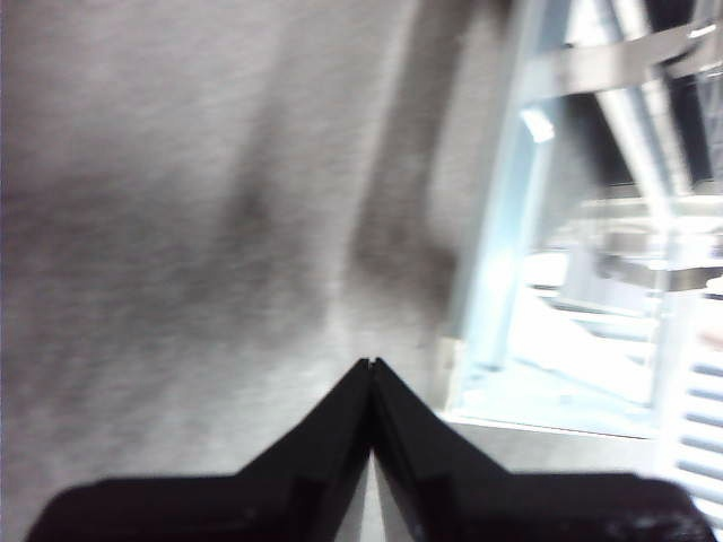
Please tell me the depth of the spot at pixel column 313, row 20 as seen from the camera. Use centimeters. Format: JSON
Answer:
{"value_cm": 13.7}
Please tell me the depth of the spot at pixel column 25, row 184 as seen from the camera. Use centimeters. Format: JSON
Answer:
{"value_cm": 9.1}
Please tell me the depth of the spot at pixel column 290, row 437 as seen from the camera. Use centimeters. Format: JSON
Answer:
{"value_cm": 9.0}
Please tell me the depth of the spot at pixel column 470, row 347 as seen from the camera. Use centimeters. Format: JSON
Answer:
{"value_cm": 18.7}
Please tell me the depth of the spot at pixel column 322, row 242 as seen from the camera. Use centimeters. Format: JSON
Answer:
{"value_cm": 14.8}
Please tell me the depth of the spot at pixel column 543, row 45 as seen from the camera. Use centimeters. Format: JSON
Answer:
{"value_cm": 20.8}
